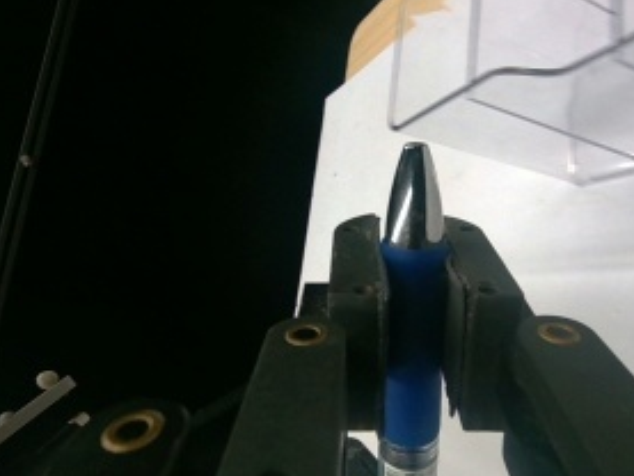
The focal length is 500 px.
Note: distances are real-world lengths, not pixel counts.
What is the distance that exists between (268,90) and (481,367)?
1.170 metres

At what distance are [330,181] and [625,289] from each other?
14.04 inches

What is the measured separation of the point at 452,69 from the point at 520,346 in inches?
5.70

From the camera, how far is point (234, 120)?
1148 mm

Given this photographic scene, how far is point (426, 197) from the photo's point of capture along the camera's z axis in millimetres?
80

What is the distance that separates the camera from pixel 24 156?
1.014 meters

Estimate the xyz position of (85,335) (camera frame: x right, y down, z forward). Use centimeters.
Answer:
(-47.6, 20.1, 108.0)

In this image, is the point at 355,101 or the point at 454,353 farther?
the point at 355,101

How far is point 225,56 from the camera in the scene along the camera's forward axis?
1137mm

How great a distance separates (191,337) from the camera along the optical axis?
114.1 centimetres

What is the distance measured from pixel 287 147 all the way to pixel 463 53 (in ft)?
3.384

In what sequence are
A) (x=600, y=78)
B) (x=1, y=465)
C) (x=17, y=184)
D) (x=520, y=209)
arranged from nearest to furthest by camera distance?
(x=600, y=78), (x=1, y=465), (x=520, y=209), (x=17, y=184)

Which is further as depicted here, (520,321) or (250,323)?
(250,323)

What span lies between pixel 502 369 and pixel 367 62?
500mm

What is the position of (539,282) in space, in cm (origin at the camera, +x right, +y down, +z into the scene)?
(10.9, 2.2, 23.5)

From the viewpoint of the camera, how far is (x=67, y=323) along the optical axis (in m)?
1.068

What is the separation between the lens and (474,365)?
0.245 feet

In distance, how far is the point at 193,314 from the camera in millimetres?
1137

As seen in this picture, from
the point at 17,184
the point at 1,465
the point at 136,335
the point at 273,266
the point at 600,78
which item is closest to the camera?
the point at 600,78

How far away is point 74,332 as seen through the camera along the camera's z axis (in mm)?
1073

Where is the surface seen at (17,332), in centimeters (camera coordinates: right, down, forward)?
(-59.3, 18.8, 104.6)

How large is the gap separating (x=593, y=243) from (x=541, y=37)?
94 millimetres
